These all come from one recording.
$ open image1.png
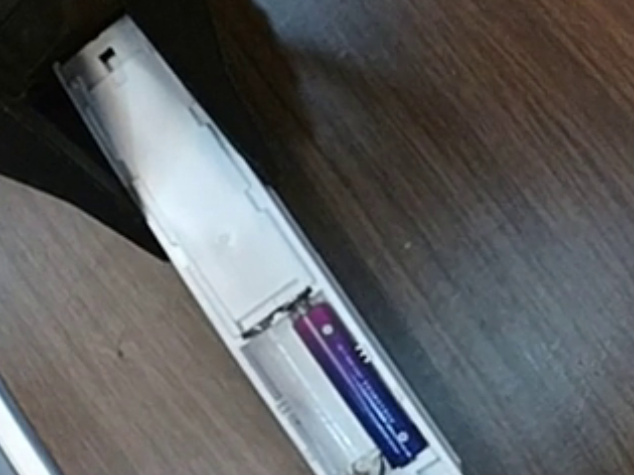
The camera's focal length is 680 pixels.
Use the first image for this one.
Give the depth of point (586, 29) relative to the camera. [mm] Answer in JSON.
{"value_mm": 188}
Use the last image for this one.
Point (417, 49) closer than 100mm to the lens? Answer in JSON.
{"value": false}
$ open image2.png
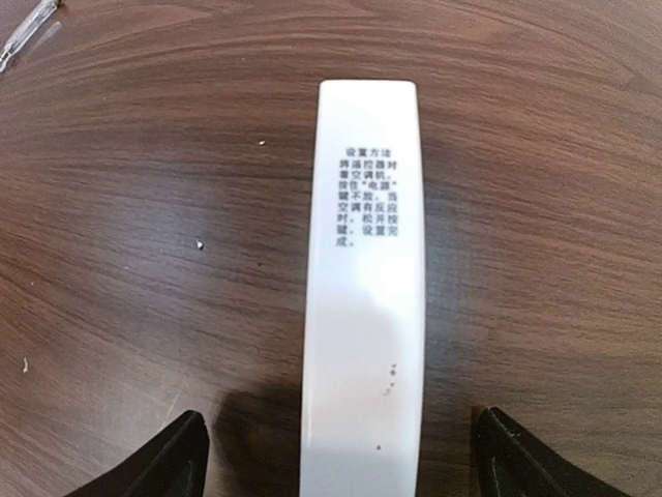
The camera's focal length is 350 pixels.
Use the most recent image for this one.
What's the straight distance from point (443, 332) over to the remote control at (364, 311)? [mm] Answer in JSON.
{"value_mm": 37}
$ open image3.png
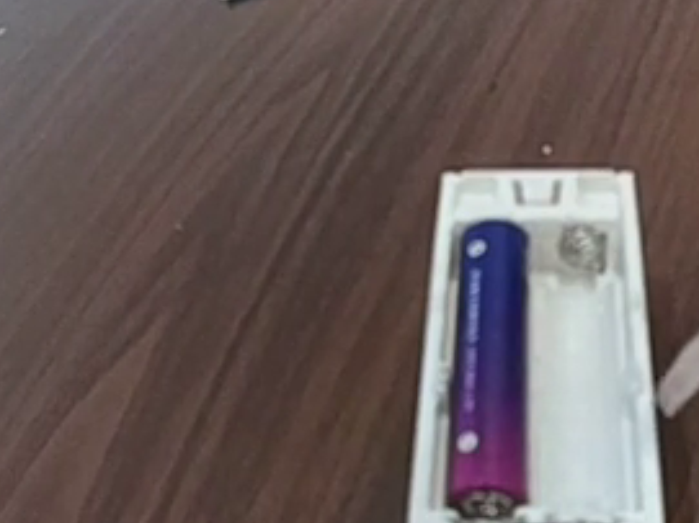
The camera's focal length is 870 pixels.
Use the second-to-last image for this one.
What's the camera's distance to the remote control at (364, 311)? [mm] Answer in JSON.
{"value_mm": 80}
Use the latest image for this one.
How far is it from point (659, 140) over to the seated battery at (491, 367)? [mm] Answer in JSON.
{"value_mm": 79}
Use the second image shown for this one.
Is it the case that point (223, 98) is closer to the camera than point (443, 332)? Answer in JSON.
{"value": false}
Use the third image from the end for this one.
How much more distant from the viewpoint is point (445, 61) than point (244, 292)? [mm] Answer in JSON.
{"value_mm": 29}
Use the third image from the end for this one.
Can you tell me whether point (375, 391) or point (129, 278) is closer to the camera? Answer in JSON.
{"value": "point (375, 391)"}
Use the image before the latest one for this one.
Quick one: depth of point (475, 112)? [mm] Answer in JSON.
{"value_mm": 121}
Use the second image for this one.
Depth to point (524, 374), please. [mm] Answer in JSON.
{"value_mm": 98}
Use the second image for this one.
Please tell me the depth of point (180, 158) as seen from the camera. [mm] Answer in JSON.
{"value_mm": 122}
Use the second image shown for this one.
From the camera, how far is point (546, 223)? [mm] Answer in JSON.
{"value_mm": 109}
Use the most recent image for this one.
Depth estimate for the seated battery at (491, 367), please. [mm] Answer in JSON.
{"value_mm": 106}
